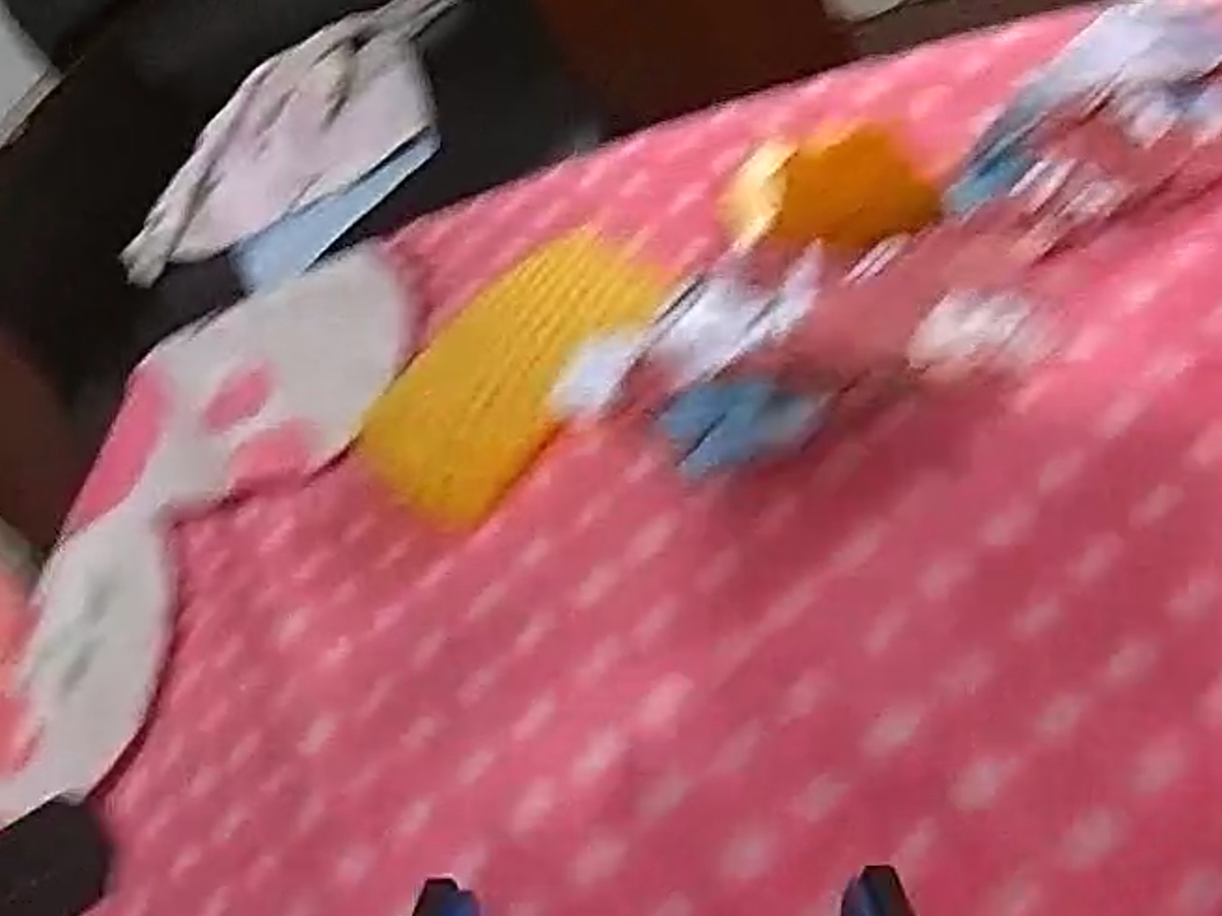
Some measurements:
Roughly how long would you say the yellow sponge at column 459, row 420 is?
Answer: 0.08 meters end to end.
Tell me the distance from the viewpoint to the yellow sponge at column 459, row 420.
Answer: That's 0.27 meters.
